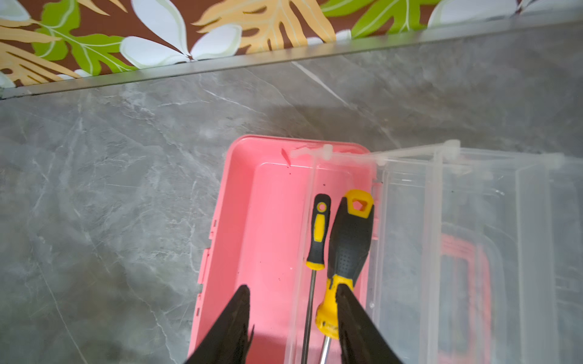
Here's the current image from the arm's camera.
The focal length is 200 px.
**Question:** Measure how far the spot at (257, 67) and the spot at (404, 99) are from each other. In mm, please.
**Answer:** About 221mm, straight-line.

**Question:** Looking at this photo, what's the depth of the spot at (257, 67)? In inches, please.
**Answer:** That's 12.8in.

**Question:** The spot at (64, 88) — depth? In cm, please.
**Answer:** Somewhere near 39.5cm.

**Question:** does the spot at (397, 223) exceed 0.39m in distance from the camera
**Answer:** No.

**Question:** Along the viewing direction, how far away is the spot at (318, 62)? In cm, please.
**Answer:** Roughly 30.9cm from the viewpoint.

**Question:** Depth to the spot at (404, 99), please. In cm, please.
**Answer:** Looks like 27.7cm.

